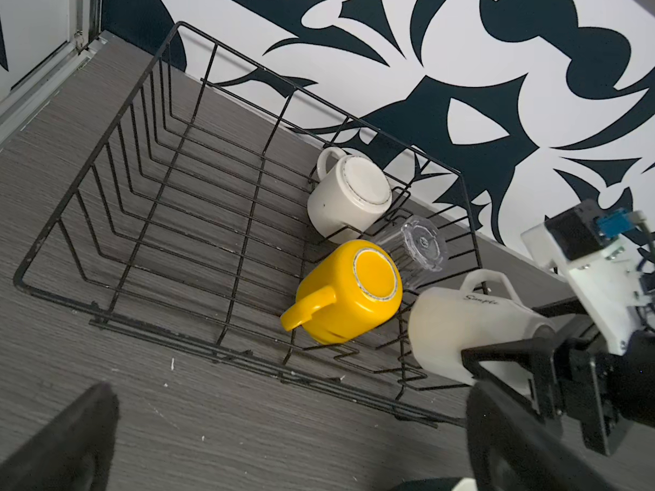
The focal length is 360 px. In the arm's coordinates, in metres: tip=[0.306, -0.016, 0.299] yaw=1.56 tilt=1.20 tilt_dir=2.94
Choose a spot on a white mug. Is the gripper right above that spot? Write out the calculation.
White mug: pixel (352, 196)
Spot straight below the gripper: (136, 479)
Error right in the image ≈ 0.167 m
Error up in the image ≈ 0.253 m
Image right, in the arm's axes = (cos(yaw), sin(yaw)) = (cos(1.56), sin(1.56)) = (0.011, 1.000)
Image up, in the arm's axes = (-sin(yaw), cos(yaw)) = (-1.000, 0.011)
Move = error right * image right + error up * image up = 0.167 * (0.011, 1.000) + 0.253 * (-1.000, 0.011) = (-0.251, 0.170) m
Goal = tip + move = (0.306, -0.016) + (-0.251, 0.170) = (0.055, 0.154) m
Length of the move = sqrt((-0.251)^2 + 0.170^2) = 0.303 m
Lined up (within 0.02 m)? 0.303 >= 0.02, so no
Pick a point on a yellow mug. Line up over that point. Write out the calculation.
Yellow mug: pixel (348, 295)
Spot straight below the gripper: (136, 479)
Error right in the image ≈ 0.138 m
Error up in the image ≈ 0.124 m
Image right, in the arm's axes = (cos(yaw), sin(yaw)) = (cos(1.56), sin(1.56)) = (0.011, 1.000)
Image up, in the arm's axes = (-sin(yaw), cos(yaw)) = (-1.000, 0.011)
Move = error right * image right + error up * image up = 0.138 * (0.011, 1.000) + 0.124 * (-1.000, 0.011) = (-0.122, 0.139) m
Goal = tip + move = (0.306, -0.016) + (-0.122, 0.139) = (0.184, 0.123) m
Length of the move = sqrt((-0.122)^2 + 0.139^2) = 0.185 m
Already lined up (within 0.02 m)? 0.185 >= 0.02, so no
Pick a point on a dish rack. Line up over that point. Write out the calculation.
Dish rack: pixel (179, 246)
Spot straight below the gripper: (136, 479)
Error right in the image ≈ -0.004 m
Error up in the image ≈ 0.200 m
Image right, in the arm's axes = (cos(yaw), sin(yaw)) = (cos(1.56), sin(1.56)) = (0.011, 1.000)
Image up, in the arm's axes = (-sin(yaw), cos(yaw)) = (-1.000, 0.011)
Move = error right * image right + error up * image up = -0.004 * (0.011, 1.000) + 0.200 * (-1.000, 0.011) = (-0.200, -0.002) m
Goal = tip + move = (0.306, -0.016) + (-0.200, -0.002) = (0.106, -0.018) m
Length of the move = sqrt((-0.200)^2 + (-0.002)^2) = 0.200 m
Already lined up (within 0.02 m)? 0.200 >= 0.02, so no
